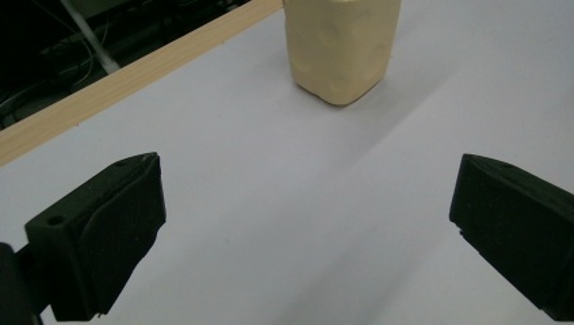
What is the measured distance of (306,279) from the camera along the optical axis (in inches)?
7.76

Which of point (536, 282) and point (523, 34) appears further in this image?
point (523, 34)

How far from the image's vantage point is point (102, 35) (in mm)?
1582

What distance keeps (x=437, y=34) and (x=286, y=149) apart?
0.248 meters

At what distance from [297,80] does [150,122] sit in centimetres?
15.8

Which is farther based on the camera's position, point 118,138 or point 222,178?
point 118,138

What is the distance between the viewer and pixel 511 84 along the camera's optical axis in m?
0.290

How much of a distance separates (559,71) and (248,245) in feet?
1.151

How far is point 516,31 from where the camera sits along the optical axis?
341mm

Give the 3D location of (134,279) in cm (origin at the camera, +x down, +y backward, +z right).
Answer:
(8.4, -20.7, -10.7)

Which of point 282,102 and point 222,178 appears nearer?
point 222,178

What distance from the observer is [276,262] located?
0.676ft

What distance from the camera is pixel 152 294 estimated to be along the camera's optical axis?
199 mm

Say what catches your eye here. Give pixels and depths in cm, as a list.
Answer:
- cream cup (343, 46): 23.2 cm

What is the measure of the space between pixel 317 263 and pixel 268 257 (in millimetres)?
35

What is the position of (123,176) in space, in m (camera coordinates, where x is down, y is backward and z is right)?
(0.004, -0.076, -0.042)

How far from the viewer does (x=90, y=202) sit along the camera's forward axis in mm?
64

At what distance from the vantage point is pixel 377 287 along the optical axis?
0.624 ft
